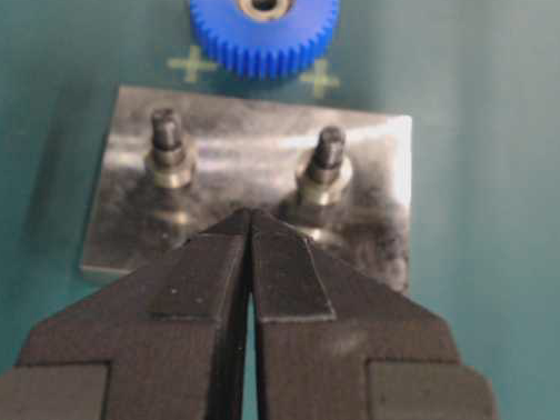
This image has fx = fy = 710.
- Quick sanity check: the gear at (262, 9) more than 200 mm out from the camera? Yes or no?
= Yes.
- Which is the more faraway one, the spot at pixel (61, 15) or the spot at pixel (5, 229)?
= spot at pixel (61, 15)
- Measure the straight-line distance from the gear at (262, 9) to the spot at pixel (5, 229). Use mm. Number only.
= 178
